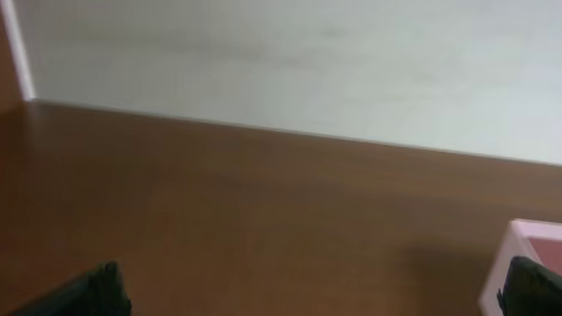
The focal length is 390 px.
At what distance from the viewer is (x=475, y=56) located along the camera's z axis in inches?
21.52

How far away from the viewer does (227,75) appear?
25.11 inches

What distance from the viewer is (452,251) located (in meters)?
0.409

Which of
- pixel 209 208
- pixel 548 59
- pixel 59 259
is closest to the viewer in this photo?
pixel 59 259

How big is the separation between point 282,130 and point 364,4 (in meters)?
0.241

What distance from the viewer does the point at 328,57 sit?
0.591 meters

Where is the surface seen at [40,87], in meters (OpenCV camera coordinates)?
(-0.418, -0.124, 0.718)

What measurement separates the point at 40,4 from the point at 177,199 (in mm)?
426

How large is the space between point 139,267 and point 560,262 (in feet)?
1.224

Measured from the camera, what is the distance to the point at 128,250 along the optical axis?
402 millimetres

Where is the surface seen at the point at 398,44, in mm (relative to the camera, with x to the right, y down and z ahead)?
(175, -169, 561)

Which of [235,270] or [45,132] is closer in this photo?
[235,270]

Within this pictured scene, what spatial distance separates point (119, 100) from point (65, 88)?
0.324 feet

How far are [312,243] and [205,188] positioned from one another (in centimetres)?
16.0

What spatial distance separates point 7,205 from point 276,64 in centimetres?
38.5

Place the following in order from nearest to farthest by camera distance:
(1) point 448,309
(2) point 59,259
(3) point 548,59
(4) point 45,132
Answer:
(1) point 448,309
(2) point 59,259
(3) point 548,59
(4) point 45,132

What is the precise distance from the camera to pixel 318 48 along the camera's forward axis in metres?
0.588

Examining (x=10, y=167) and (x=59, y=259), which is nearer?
(x=59, y=259)

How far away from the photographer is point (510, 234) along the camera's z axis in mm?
300

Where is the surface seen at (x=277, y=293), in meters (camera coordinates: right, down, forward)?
(-0.002, 0.121, 0.356)

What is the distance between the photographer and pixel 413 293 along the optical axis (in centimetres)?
35.8

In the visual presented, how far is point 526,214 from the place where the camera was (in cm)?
47.3

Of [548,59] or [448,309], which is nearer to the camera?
[448,309]
